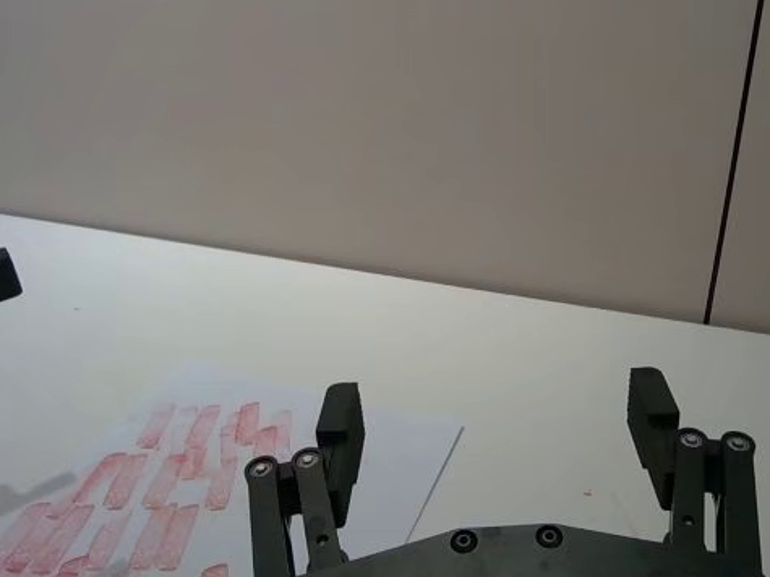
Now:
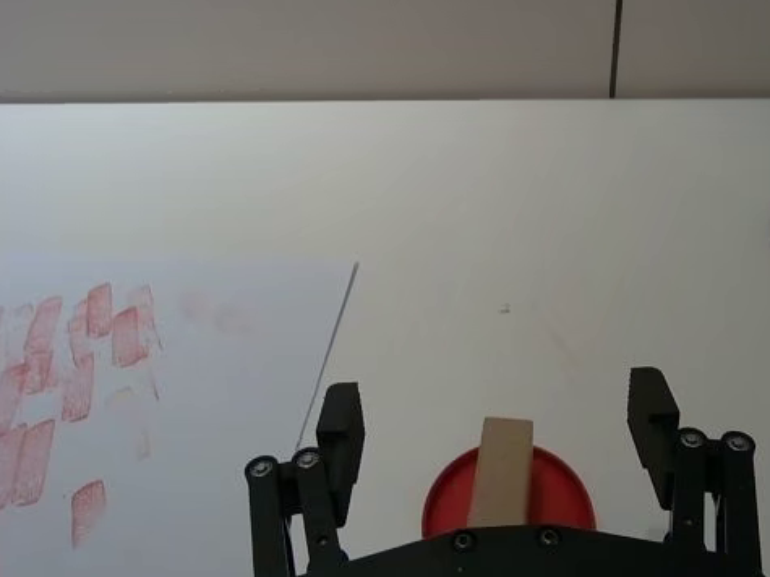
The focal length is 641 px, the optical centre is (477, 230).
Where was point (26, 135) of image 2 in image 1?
[215, 272]
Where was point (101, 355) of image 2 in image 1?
[243, 460]
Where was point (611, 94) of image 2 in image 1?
[706, 320]
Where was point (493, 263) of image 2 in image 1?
[582, 449]
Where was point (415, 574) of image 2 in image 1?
on the gripper
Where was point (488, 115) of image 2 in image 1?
[593, 321]
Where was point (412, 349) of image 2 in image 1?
[501, 510]
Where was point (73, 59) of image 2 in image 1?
[266, 220]
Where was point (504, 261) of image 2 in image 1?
[592, 450]
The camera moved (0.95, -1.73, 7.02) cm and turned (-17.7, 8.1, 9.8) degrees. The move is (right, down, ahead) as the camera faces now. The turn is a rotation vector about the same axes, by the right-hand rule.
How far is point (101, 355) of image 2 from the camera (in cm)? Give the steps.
In image 1: (243, 460)
Lens distortion: small
Corrected for the turn = (243, 460) rotated by (17.7, -8.1, -9.8) degrees = (181, 303)
Parallax in x = 181 - 101 = 80 px
Pixels from centre = 181 - 477 = -296 px
Depth = (focal length * move right - pixels from centre * move ahead) / parallax = (641 * 0.95 - (-296) * 7.02) / 80 = (608.95 - (-2077.92)) / 80 = 2686.87 / 80 = 33.6 cm
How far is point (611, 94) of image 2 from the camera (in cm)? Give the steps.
In image 1: (706, 320)
Lens distortion: small
Corrected for the turn = (706, 320) rotated by (17.7, -8.1, -9.8) degrees = (605, 89)
Parallax in x = 605 - 611 = -6 px, too small to triangulate
Depth ≈ 49.7 cm
